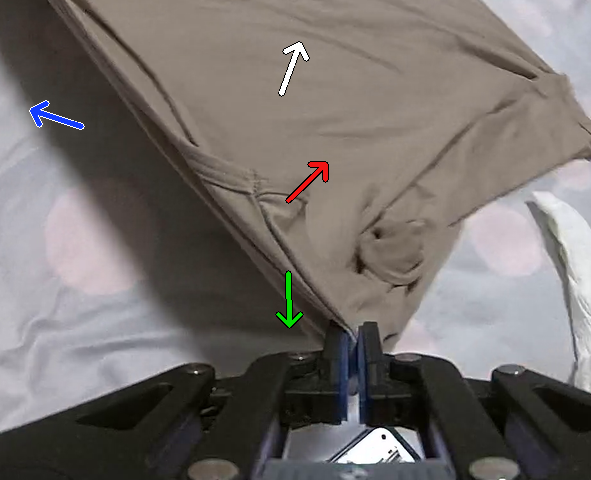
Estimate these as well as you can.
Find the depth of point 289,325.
Around 26.2cm.
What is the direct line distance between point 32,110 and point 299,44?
Estimated: 18.9cm.
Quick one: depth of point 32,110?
Estimated at 27.1cm.
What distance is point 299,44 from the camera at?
31.4cm.
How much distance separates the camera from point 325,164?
It's about 28.3cm away.
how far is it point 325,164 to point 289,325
Somewhere around 9.7cm.
